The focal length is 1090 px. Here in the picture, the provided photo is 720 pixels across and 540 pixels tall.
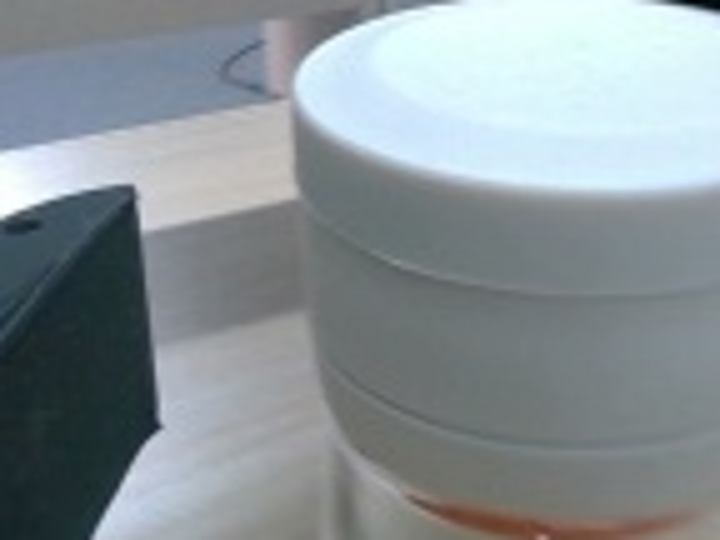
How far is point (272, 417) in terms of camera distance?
0.287 metres

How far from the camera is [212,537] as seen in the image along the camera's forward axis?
25.0 centimetres

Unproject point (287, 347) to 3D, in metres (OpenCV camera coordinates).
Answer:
(-0.019, 0.021, 0.316)

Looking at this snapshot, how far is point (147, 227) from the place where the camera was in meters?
0.390

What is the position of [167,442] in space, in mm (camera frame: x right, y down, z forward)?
(-46, 42, 281)

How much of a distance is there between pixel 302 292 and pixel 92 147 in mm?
155

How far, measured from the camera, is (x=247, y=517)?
0.254 m

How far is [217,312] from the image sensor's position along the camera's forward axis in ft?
1.097

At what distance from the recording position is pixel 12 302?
0.261ft

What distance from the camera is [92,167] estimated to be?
17.20 inches

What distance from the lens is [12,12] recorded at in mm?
1355

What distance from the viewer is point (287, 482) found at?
26.3cm

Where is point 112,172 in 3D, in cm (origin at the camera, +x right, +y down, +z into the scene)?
(-9.4, -3.8, 43.3)
